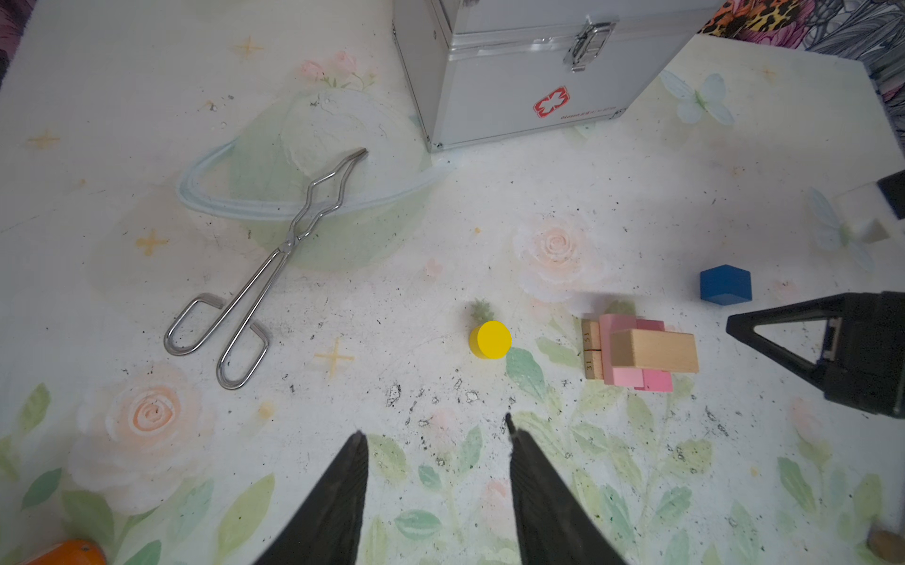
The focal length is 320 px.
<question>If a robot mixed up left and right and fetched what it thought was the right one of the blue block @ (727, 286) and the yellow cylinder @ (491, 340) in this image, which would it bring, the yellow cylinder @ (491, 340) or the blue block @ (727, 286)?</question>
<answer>the yellow cylinder</answer>
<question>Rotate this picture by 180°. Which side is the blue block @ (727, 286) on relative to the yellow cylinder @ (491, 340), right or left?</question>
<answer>left</answer>
